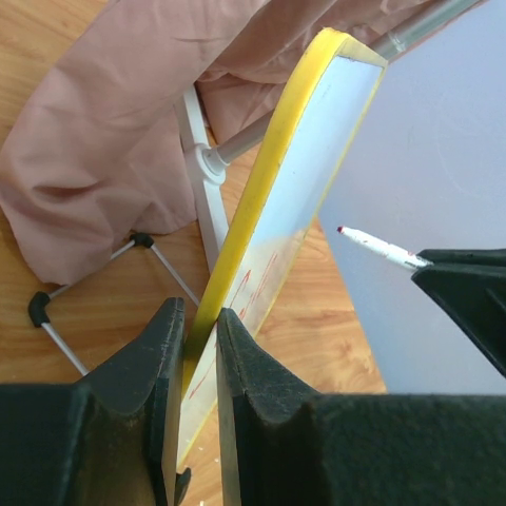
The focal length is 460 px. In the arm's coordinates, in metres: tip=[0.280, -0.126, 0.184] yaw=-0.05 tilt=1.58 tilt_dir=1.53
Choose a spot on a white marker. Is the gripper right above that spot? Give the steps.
White marker: pixel (388, 250)
Going straight down, the gripper lands at: (199, 314)
Error right in the picture ≈ 0.117 m
Error up in the picture ≈ 0.088 m
Picture right, in the arm's axes = (cos(yaw), sin(yaw)) = (cos(-0.05), sin(-0.05)) = (0.999, -0.050)
Picture up, in the arm's axes = (-sin(yaw), cos(yaw)) = (0.050, 0.999)
Move = error right × picture right + error up × picture up = 0.117 × (0.999, -0.050) + 0.088 × (0.050, 0.999) = (0.121, 0.082) m
Target = tip + move = (0.280, -0.126) + (0.121, 0.082) = (0.401, -0.044) m
Length of the move = √(0.121² + 0.082²) = 0.146 m
Lined up (within 0.02 m)? 0.146 ≥ 0.02, so no
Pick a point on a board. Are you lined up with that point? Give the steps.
Board: pixel (326, 76)
Going straight down, the gripper lands at: (199, 314)
Error right in the picture ≈ -0.028 m (measured parallel to the ground, though from here the point appears right of the landing spot)
Error up in the picture ≈ 0.028 m
Picture right, in the arm's axes = (cos(yaw), sin(yaw)) = (cos(-0.05), sin(-0.05)) = (0.999, -0.050)
Picture up, in the arm's axes = (-sin(yaw), cos(yaw)) = (0.050, 0.999)
Move = error right × picture right + error up × picture up = -0.028 × (0.999, -0.050) + 0.028 × (0.050, 0.999) = (-0.027, 0.029) m
Target = tip + move = (0.280, -0.126) + (-0.027, 0.029) = (0.253, -0.097) m
Length of the move = √((-0.027)² + 0.029²) = 0.040 m
Lined up (within 0.02 m)? 0.040 ≥ 0.02, so no
